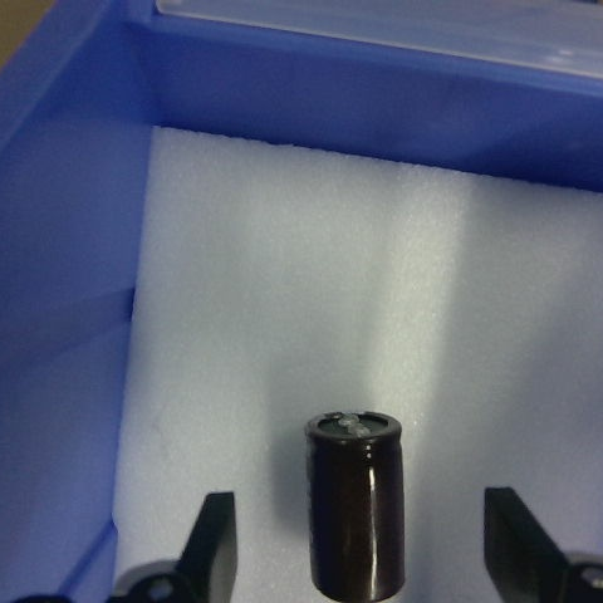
Left or right of the claw is the blue bin at pixel (21, 314)?
left
Where does the blue bin at pixel (21, 314) lie vertically with respect to the gripper's line of approach, according to the wrist camera? (in centimetres)
up 5.8 cm
fingertips to the capacitor at pixel (354, 521) under 5 cm? (yes/no)
yes
